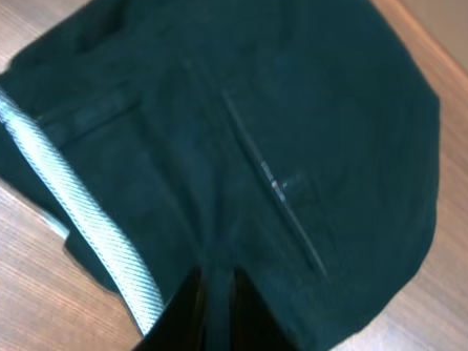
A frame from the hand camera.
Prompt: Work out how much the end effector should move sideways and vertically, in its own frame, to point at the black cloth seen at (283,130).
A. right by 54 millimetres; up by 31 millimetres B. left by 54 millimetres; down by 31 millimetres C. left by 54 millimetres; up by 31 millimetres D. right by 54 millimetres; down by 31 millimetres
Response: D

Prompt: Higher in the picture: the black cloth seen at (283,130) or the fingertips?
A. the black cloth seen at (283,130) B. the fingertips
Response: A

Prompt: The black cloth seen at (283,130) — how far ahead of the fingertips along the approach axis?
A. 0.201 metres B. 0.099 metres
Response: A

